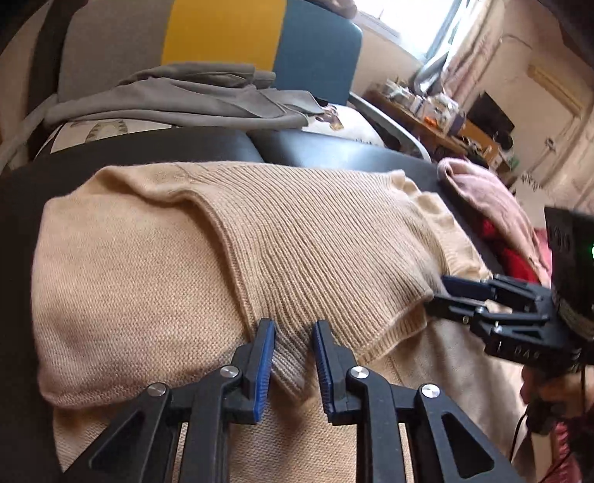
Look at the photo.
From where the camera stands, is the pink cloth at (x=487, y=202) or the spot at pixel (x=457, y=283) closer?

the spot at pixel (x=457, y=283)

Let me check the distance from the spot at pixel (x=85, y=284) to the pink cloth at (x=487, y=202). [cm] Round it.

about 58 cm

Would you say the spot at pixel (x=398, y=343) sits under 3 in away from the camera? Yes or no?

no

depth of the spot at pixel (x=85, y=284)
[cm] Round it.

about 9 cm

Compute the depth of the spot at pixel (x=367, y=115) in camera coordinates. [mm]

about 865 mm

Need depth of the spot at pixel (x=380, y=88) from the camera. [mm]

about 1164 mm

